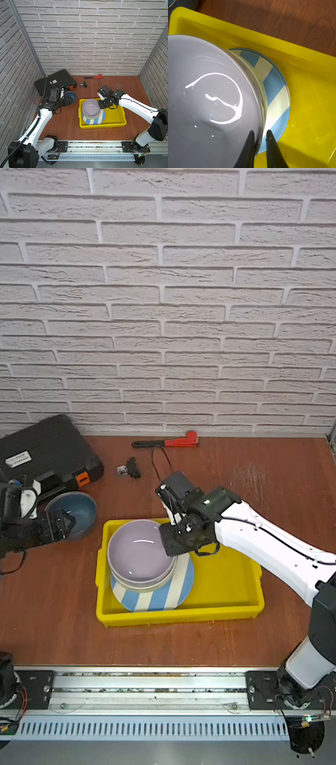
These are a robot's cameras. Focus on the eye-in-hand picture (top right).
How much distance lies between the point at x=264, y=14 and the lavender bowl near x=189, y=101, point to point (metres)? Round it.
approx. 0.21 metres
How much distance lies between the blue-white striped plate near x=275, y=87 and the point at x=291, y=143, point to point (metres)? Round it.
approx. 0.15 metres
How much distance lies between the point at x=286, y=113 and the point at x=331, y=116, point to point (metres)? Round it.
approx. 0.11 metres
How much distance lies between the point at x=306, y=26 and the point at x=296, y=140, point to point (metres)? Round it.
approx. 0.24 metres
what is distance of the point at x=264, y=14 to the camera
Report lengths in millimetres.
approx. 203 millimetres
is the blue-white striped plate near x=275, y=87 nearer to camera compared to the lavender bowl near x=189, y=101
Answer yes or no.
no
